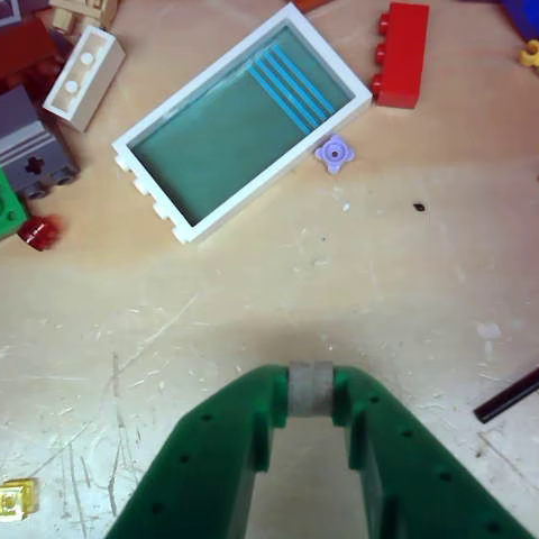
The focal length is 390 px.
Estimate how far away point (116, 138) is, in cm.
16.3
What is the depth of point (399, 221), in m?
0.153
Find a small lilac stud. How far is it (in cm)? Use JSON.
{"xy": [334, 152], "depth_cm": 15.6}
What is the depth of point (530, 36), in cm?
15.1
